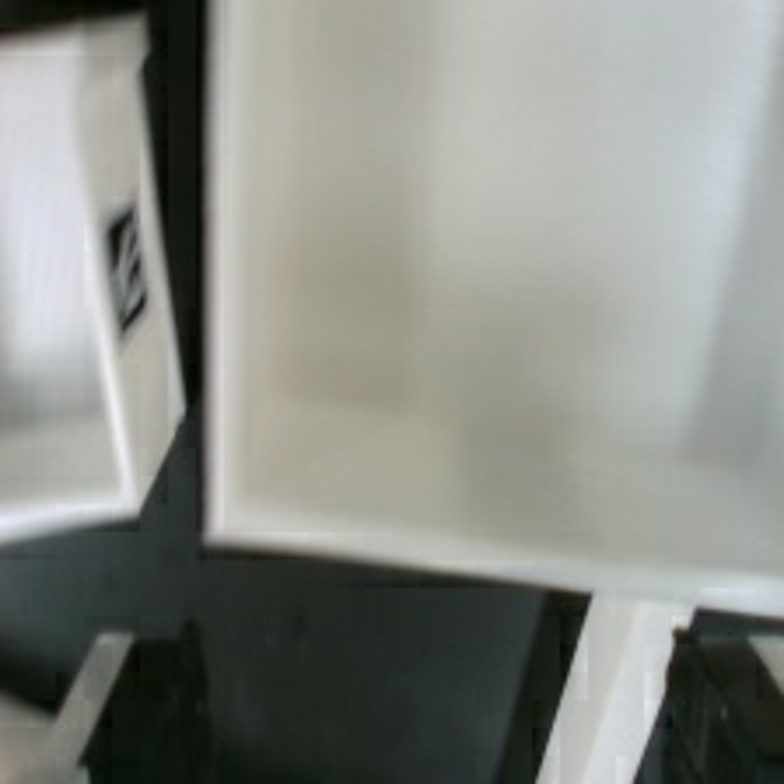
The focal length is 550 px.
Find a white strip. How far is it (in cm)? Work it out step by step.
Pixel: (631, 684)
Edges: (569, 679), (655, 708)
Size in pixels = √((655 − 569)² + (708 − 679)²) = 91 px
Actual size ≈ 3.8 cm
Depth = focal length × actual size ÷ size in pixels = 550 × 3.8 ÷ 91 = 23.0 cm
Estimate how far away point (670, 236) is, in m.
0.208
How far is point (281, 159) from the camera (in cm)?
20.3
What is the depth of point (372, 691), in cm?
25.8
